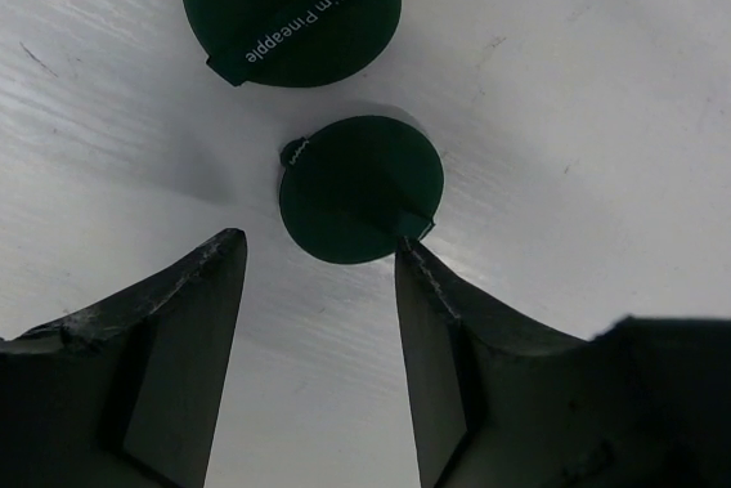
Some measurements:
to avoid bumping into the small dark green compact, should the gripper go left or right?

Left.

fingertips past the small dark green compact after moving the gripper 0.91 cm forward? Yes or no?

No.

